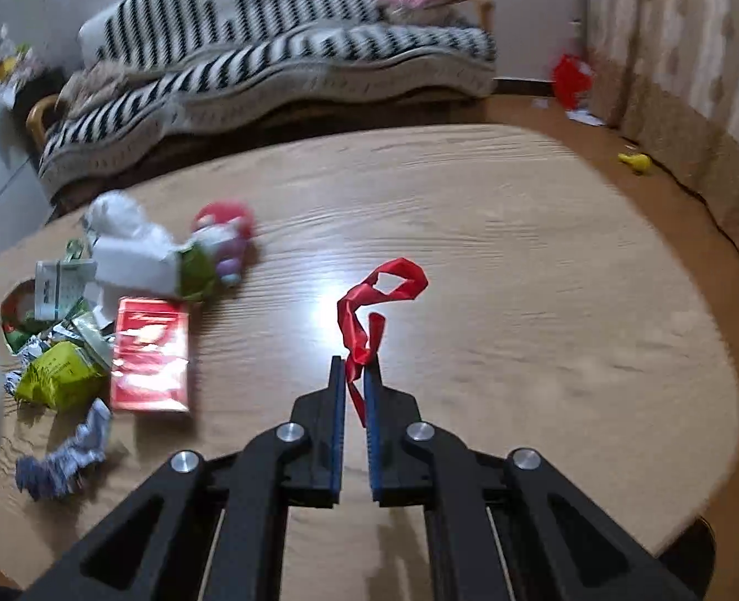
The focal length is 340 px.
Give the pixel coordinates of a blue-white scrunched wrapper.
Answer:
(68, 455)

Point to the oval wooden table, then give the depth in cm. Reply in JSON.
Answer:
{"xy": [518, 233], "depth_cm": 28.0}

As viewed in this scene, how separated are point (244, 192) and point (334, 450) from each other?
337 millimetres

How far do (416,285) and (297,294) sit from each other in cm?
13.5

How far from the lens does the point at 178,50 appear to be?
929mm

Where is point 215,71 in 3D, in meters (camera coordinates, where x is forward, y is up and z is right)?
(0.739, 0.655, -0.437)

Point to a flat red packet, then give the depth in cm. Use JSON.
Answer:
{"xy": [150, 353], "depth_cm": 19.1}

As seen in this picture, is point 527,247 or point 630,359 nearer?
point 630,359

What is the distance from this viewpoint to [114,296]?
0.208m

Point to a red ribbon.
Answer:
(380, 293)

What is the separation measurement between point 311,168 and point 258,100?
2.057 ft

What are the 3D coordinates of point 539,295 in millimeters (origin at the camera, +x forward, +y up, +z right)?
(238, 3, 130)

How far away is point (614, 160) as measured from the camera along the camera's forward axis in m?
1.183

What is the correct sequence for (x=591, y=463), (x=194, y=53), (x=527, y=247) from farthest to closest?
1. (x=194, y=53)
2. (x=527, y=247)
3. (x=591, y=463)

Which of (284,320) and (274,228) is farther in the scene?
(274,228)

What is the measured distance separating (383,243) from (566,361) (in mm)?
172

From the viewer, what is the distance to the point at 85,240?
1.088 feet

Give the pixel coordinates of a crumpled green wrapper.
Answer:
(57, 372)

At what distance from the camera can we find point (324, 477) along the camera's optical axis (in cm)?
7.1

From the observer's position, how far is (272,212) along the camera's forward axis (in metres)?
0.319

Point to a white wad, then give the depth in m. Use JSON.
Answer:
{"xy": [127, 242], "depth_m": 0.216}

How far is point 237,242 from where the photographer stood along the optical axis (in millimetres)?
257

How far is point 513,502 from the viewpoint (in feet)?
0.209
